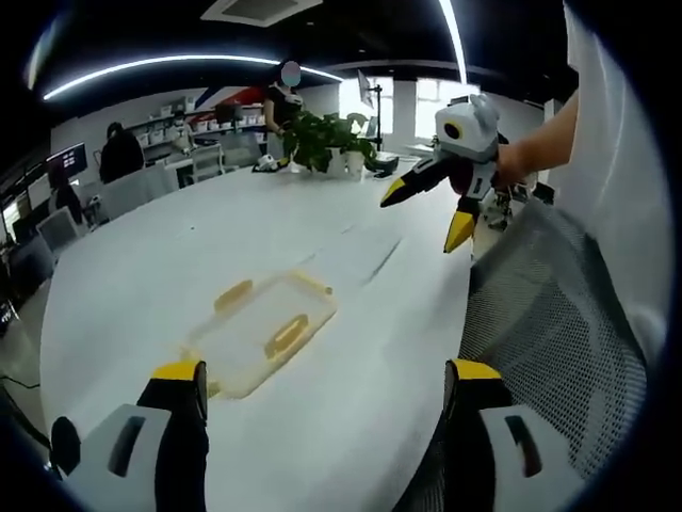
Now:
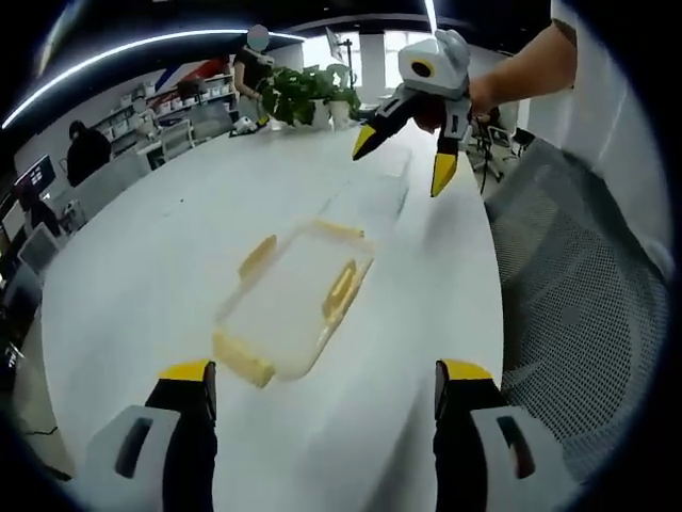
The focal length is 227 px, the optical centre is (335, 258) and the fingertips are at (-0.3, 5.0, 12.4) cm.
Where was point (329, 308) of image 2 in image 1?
[272, 350]
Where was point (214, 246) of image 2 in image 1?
[207, 277]
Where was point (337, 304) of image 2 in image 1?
[281, 348]
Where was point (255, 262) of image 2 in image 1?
[231, 299]
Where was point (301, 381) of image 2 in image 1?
[238, 401]
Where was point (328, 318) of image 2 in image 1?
[271, 358]
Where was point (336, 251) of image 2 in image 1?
[302, 302]
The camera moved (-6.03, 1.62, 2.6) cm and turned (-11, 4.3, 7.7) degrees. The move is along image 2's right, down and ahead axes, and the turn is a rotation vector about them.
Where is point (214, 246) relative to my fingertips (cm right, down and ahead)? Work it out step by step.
In image 1: (207, 277)
Lens distortion: too large to triangulate
Depth ≈ 28.4 cm
Right of the camera ≈ -16.9 cm
Down from the camera ≈ -1.6 cm
From the fingertips = (right, down, depth) - fingertips = (-16.9, -1.6, 28.4) - (-0.3, 5.0, 12.4) = (-16.6, -6.6, 16.0) cm
Would the fingertips close on that exact spot? no
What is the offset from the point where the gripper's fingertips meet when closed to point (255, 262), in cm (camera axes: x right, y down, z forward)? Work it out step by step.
In image 1: (231, 299)
Lens distortion: too large to triangulate
Depth ≈ 22.3 cm
Right of the camera ≈ -8.3 cm
Down from the camera ≈ 0.5 cm
From the fingertips = (right, down, depth) - fingertips = (-8.3, 0.5, 22.3) - (-0.3, 5.0, 12.4) = (-8.0, -4.5, 9.9) cm
Would the fingertips close on that exact spot? no
